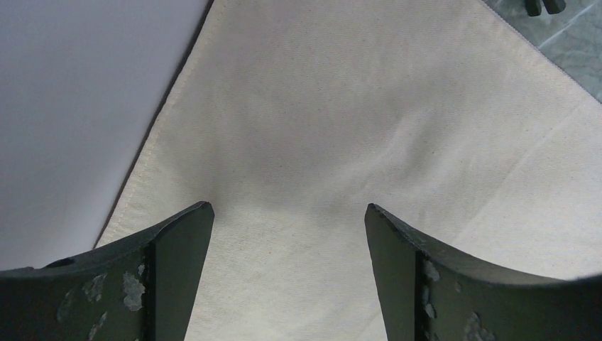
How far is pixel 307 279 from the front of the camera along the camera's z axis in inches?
7.47

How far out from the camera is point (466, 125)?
163mm

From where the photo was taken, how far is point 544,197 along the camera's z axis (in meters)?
0.18

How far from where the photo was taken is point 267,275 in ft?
0.61

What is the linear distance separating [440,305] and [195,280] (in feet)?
0.31

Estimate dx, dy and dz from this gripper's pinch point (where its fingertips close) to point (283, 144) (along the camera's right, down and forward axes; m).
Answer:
(-0.003, -0.032, 0.011)

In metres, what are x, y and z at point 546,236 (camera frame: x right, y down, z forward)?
(0.155, 0.041, 0.191)

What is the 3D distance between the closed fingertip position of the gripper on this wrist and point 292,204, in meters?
0.02

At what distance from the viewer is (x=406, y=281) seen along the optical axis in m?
0.09

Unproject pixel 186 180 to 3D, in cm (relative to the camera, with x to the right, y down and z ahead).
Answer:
(-6.1, 0.4, 16.4)

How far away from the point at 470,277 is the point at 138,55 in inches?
5.61

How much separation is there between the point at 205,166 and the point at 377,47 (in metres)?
0.10

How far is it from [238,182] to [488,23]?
5.84 inches

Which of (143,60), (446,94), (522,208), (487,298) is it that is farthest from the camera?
(522,208)

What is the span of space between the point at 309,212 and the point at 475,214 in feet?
0.33

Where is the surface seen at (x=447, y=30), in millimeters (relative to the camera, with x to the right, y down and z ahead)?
(71, -68, 146)

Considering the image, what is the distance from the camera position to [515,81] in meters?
0.16

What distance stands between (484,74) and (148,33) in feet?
0.53

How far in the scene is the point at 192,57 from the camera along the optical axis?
0.15 metres

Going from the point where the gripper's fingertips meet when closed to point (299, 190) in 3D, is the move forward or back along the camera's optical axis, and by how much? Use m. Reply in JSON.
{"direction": "forward", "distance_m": 0.020}

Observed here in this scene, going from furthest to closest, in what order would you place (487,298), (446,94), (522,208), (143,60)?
(522,208) → (446,94) → (143,60) → (487,298)

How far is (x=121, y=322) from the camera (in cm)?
7.4

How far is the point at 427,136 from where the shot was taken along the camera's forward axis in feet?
0.54

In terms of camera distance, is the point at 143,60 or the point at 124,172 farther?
the point at 124,172

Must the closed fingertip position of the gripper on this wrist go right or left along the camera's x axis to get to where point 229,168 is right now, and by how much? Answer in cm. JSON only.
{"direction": "left", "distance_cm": 3.1}

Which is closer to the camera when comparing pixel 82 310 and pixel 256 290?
pixel 82 310

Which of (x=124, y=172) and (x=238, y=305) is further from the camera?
(x=238, y=305)
